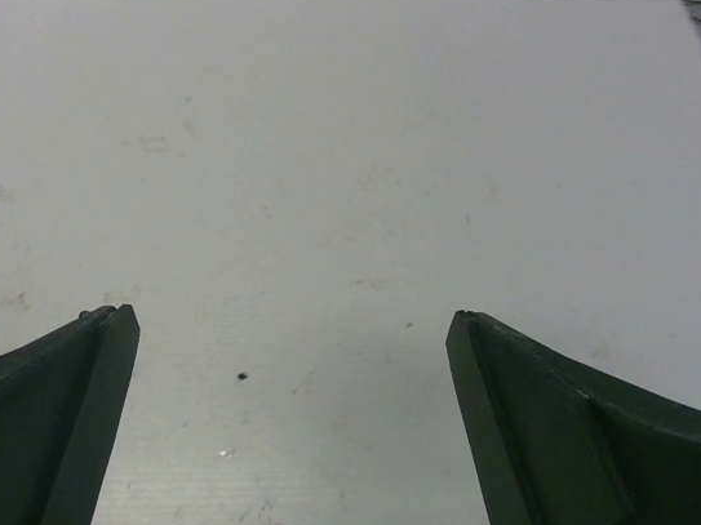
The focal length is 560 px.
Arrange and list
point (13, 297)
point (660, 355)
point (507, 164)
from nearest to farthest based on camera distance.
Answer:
point (13, 297)
point (660, 355)
point (507, 164)

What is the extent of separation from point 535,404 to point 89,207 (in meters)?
0.40

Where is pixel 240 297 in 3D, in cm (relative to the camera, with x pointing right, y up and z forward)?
(-7.8, -2.4, 39.1)

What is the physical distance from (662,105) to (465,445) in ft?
1.21

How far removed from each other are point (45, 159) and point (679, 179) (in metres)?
0.52

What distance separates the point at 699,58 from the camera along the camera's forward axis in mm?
558

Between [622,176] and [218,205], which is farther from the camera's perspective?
[622,176]

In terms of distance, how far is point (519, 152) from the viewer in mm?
479

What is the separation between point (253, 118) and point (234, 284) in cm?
15.8

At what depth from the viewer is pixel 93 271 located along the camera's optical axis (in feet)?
1.27

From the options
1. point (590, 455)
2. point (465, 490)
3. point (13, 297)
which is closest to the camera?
point (590, 455)

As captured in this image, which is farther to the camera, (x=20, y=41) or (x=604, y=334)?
(x=20, y=41)

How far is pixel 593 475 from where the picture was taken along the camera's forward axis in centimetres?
8.2

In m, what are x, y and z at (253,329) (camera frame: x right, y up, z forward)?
(-0.067, -0.046, 0.380)

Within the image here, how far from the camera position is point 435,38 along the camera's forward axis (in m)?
0.54

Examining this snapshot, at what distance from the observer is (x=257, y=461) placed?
1.117 feet

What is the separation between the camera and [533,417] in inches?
3.99

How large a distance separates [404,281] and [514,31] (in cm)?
30.5

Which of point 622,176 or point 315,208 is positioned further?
point 622,176

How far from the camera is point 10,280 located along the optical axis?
1.241 feet

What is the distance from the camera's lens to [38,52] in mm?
485

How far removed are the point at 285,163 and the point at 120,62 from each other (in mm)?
190

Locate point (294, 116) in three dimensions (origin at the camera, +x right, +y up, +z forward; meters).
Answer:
(-0.048, 0.125, 0.475)
